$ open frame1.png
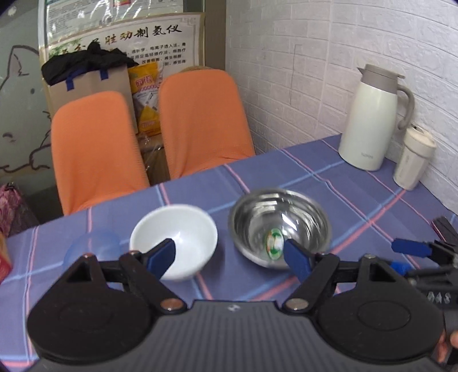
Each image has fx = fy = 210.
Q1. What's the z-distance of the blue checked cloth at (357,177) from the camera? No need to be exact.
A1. The blue checked cloth at (357,177) sits about 44 cm away.

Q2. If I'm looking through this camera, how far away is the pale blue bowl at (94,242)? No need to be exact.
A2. Somewhere near 28 cm.

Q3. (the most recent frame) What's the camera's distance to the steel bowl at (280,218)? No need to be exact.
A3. Maybe 31 cm.

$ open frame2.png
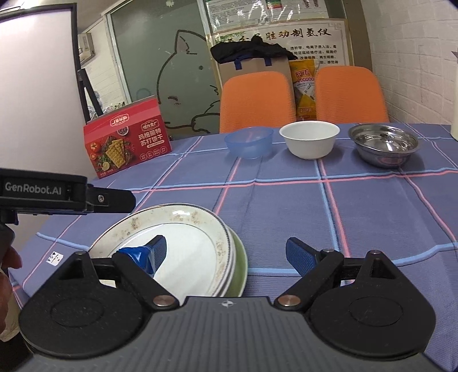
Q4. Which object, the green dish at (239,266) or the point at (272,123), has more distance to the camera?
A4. I'd go with the point at (272,123).

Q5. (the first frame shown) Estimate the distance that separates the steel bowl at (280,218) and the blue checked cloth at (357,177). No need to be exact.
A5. It's about 26 cm.

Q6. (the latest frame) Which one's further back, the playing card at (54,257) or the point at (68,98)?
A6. That's the point at (68,98).

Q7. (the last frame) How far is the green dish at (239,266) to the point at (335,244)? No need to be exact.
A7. Estimated: 11 cm.

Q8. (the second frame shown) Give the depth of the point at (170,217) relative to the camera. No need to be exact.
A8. I'd say 26 cm.

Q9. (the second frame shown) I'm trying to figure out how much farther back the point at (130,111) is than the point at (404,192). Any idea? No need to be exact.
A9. That's about 28 cm.

